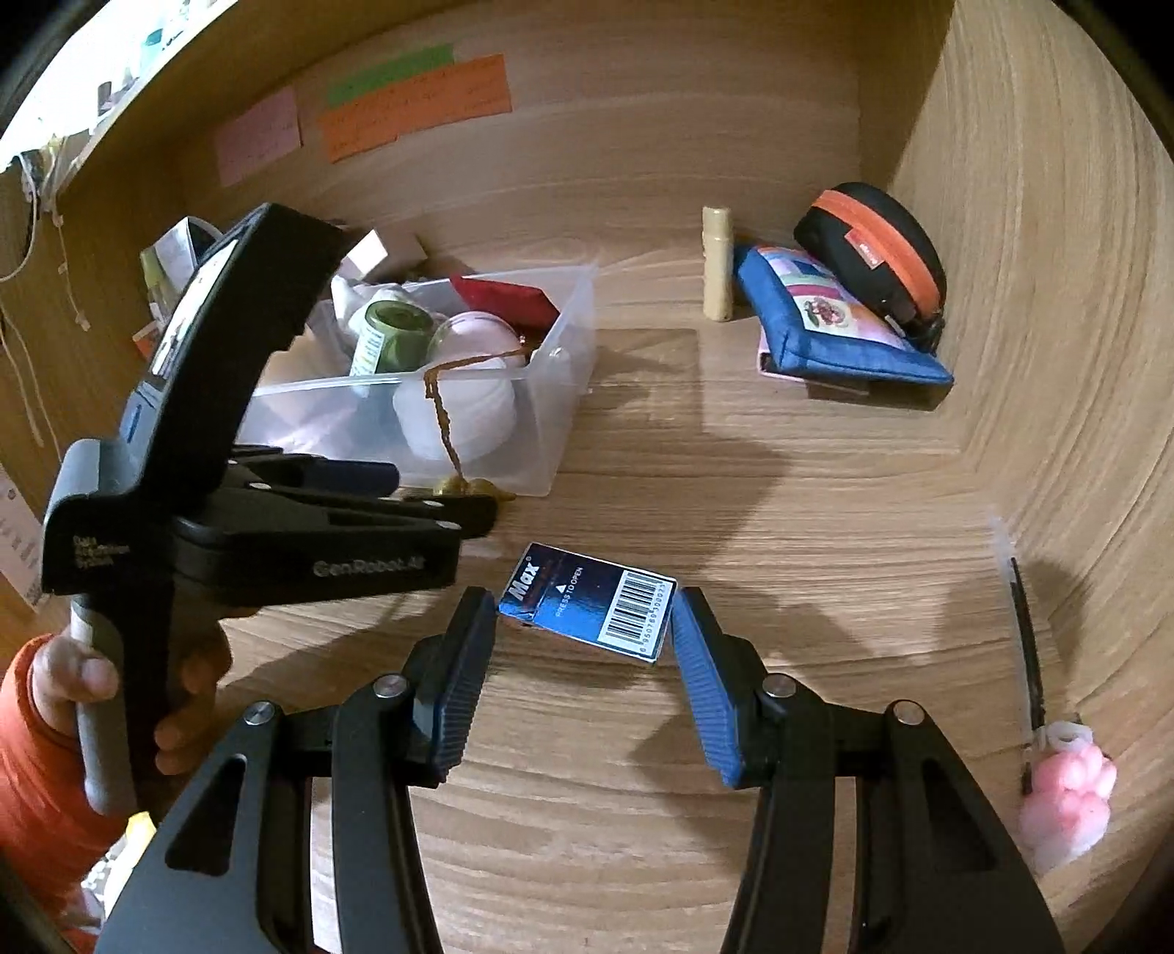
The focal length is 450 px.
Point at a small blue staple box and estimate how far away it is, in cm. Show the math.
Pixel: (588, 613)
Edge pixels: (512, 574), (668, 623)
Apparent size = √((668 − 512)² + (623 − 574)²) = 164 px
Real size ≈ 4.6 cm
Depth = focal length × real size ÷ apparent size = 450 × 4.6 ÷ 164 = 12.6 cm
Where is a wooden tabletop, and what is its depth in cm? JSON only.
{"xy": [734, 514], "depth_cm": 20.2}
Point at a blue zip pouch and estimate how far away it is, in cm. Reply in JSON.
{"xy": [830, 323], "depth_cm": 22.6}
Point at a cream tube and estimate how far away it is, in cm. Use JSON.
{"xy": [717, 265], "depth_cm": 32.7}
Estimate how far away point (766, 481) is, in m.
0.215
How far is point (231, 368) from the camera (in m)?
0.077
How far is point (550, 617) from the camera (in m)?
0.118
